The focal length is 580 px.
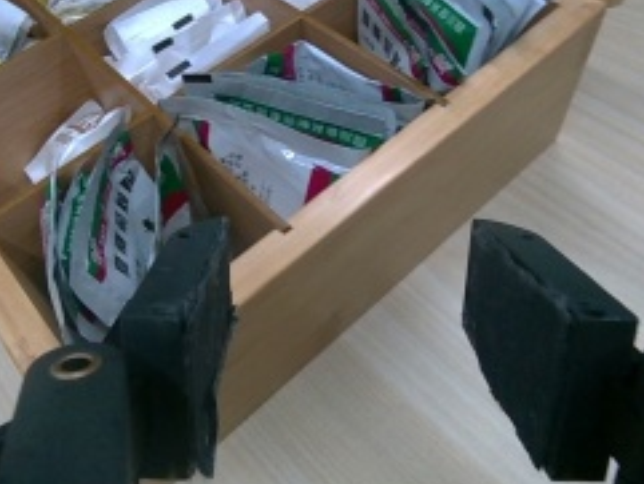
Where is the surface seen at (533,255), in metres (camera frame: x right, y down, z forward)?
(0.031, 0.002, 0.086)

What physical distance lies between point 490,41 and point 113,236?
0.14 metres

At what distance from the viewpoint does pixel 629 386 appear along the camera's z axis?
72mm

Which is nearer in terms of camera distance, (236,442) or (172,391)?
(172,391)

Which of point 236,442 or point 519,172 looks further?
point 519,172

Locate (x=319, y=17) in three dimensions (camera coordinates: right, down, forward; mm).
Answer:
(-1, -89, 227)

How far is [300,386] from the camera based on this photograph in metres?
0.22

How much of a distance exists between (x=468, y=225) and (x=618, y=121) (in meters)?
0.10

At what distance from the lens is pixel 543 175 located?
10.48 inches

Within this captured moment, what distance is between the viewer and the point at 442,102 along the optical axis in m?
0.19

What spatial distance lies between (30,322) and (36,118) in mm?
123

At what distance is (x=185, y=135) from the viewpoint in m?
0.19

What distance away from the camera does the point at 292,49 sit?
0.21 m

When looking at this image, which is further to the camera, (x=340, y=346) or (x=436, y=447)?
(x=340, y=346)

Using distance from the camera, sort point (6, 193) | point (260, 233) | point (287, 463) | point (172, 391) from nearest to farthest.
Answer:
point (172, 391), point (260, 233), point (287, 463), point (6, 193)

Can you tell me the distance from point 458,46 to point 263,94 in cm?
7.3

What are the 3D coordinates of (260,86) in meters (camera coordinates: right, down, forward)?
(-0.021, -0.051, 0.190)

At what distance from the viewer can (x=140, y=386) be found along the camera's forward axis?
0.235ft

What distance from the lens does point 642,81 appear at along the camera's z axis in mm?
294

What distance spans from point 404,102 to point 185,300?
0.14 m

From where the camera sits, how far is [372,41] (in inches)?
9.17

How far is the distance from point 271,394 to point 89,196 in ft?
0.32

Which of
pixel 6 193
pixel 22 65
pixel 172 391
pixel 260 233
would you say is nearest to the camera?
pixel 172 391
